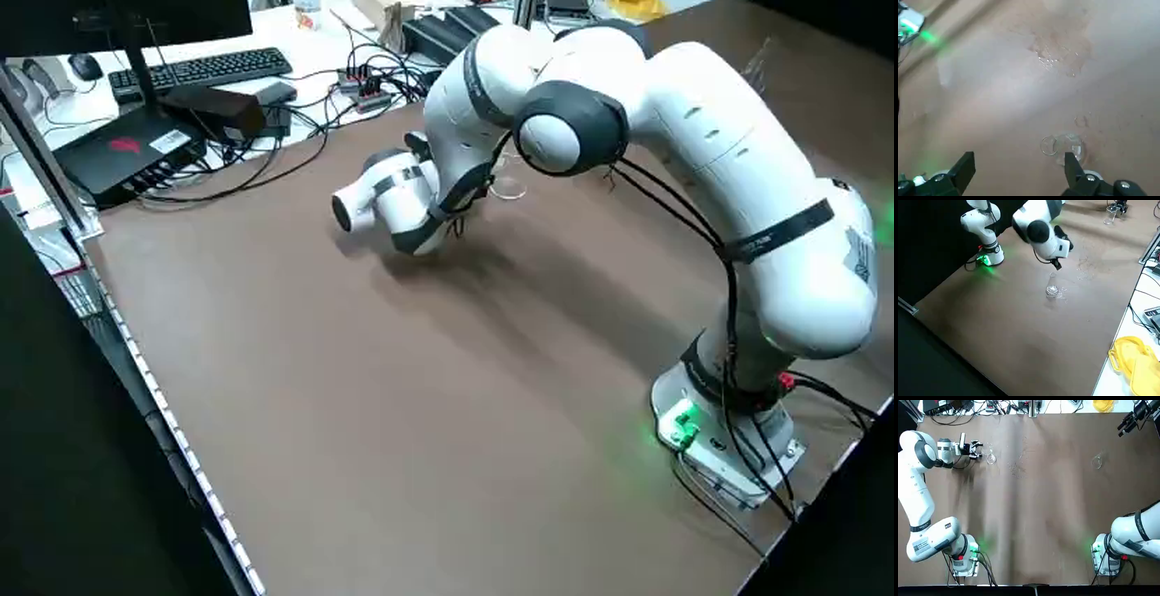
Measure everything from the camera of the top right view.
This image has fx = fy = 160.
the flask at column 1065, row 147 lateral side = right
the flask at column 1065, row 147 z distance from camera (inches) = 16.3
